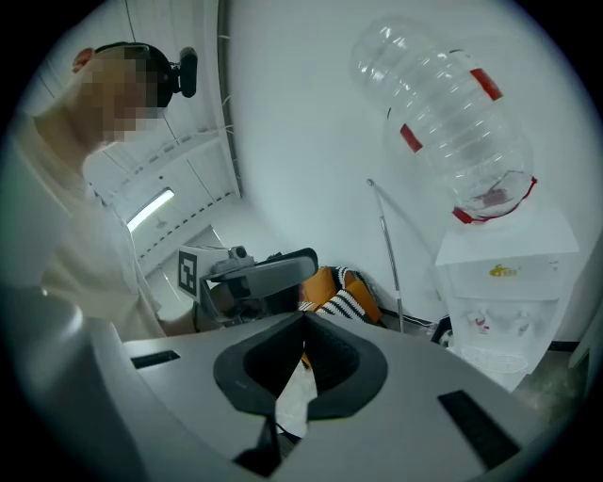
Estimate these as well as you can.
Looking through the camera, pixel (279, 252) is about 10 ft away.
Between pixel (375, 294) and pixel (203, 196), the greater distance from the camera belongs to pixel (203, 196).
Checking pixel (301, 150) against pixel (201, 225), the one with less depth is pixel (301, 150).
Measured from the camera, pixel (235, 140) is 5 ft away.
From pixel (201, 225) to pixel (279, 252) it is 7 ft.
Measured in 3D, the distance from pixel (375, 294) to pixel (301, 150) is 4 ft.
